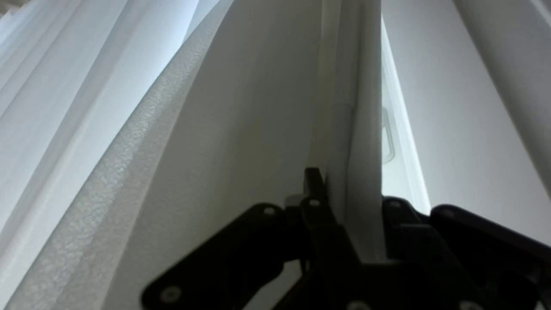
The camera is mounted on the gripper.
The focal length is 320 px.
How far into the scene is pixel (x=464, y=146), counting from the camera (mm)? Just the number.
309
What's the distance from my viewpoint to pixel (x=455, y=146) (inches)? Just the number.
12.3
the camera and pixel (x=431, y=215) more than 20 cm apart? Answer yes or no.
no
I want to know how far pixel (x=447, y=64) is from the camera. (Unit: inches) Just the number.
14.3
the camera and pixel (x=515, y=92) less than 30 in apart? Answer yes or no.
yes
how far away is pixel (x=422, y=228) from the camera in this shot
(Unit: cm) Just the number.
10.3
